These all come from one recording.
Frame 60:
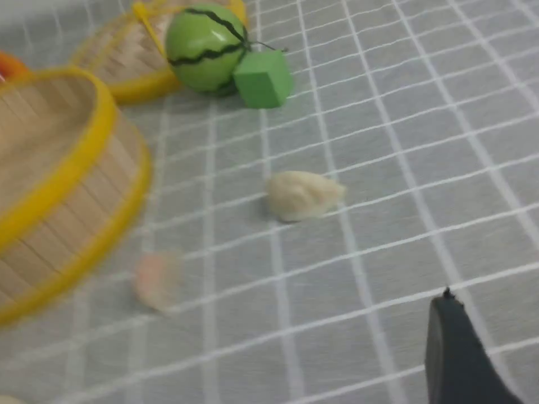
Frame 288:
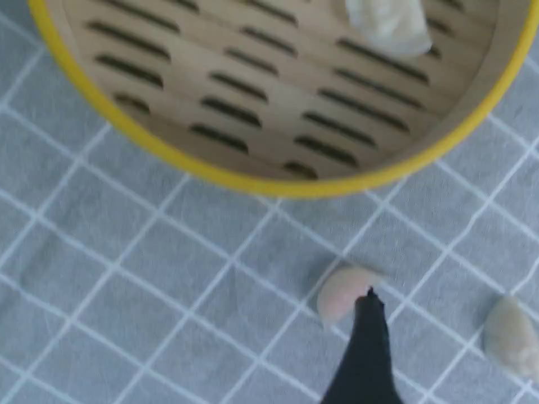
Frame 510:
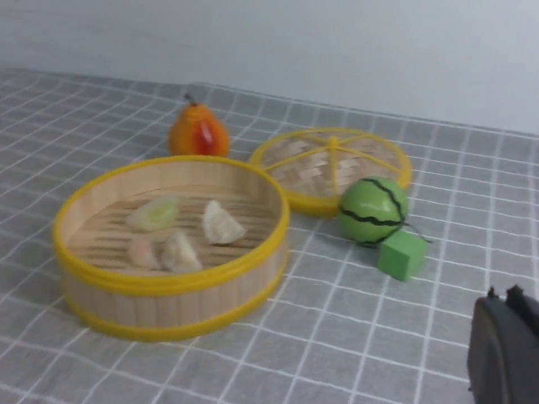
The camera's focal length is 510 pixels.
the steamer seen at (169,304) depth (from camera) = 42.9 centimeters.
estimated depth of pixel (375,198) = 51.7 centimeters.
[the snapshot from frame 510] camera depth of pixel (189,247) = 49.4 centimeters.
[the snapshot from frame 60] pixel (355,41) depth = 47.3 centimeters.
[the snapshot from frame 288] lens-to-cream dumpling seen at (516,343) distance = 27.8 centimeters.
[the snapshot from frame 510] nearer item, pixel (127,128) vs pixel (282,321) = Pixel (282,321).
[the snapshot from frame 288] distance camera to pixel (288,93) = 24.9 centimeters.
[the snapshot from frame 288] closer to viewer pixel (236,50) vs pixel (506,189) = Pixel (236,50).
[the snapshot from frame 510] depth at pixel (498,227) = 58.1 centimeters.
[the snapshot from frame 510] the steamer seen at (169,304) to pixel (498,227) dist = 38.5 centimeters.
